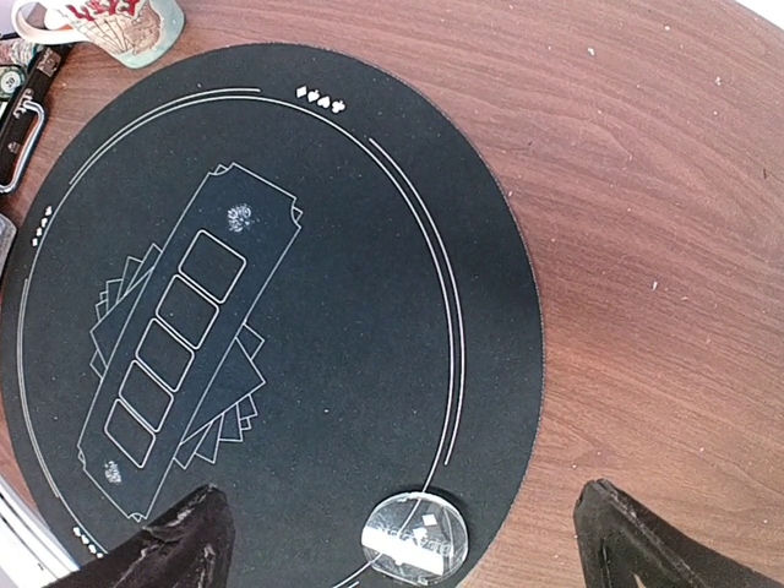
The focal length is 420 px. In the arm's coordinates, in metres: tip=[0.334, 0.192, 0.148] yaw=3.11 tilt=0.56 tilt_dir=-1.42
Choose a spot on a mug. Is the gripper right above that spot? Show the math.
Mug: pixel (135, 31)
Going straight down, the gripper lands at: (430, 423)
Offset right in the picture ~ -0.228 m
Offset up in the picture ~ 0.294 m
Picture right, in the arm's axes = (cos(yaw), sin(yaw)) = (cos(3.11), sin(3.11)) = (-1.000, 0.032)
Picture up, in the arm's axes = (-sin(yaw), cos(yaw)) = (-0.032, -1.000)
Move = offset right * picture right + offset up * picture up = -0.228 * (-1.000, 0.032) + 0.294 * (-0.032, -1.000) = (0.219, -0.301) m
Goal = tip + move = (0.334, 0.192) + (0.219, -0.301) = (0.553, -0.109) m
Length of the move = sqrt(0.219**2 + (-0.301)**2) = 0.372 m
Lined up (within 0.02 m)? 0.372 >= 0.02, so no
